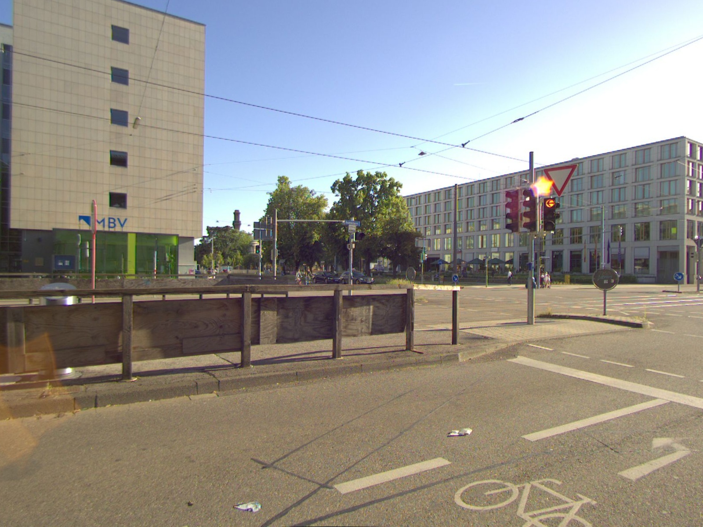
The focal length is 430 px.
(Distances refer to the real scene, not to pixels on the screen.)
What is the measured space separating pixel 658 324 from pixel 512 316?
11.9 feet

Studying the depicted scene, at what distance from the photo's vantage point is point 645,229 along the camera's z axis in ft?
249

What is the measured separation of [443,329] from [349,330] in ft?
12.4

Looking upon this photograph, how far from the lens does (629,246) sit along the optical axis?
78.1 m

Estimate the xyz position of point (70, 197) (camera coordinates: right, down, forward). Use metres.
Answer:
(-22.14, -4.96, 33.24)

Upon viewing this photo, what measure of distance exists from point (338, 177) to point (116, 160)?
33698mm

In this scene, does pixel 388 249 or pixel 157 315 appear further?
pixel 388 249

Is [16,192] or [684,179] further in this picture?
[684,179]

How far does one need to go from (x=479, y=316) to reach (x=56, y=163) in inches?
1354

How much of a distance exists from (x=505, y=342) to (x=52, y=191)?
119 ft

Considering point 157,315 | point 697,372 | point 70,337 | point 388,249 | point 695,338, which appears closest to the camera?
point 70,337

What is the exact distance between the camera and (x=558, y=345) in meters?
8.43

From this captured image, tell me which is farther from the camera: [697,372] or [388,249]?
[388,249]

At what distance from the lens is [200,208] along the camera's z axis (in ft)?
127

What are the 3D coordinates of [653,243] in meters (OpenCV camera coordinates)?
(50.67, -3.27, 74.92)

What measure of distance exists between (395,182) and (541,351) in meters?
61.9

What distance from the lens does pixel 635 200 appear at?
77177mm

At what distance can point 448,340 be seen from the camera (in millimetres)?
8229

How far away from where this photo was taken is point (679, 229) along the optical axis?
72.0 metres

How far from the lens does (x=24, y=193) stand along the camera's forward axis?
31.6 m

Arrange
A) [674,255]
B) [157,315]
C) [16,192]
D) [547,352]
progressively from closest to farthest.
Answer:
1. [157,315]
2. [547,352]
3. [16,192]
4. [674,255]

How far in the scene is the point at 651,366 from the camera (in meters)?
7.01

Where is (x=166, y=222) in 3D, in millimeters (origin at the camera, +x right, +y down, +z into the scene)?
(-16139, -3411, 37072)
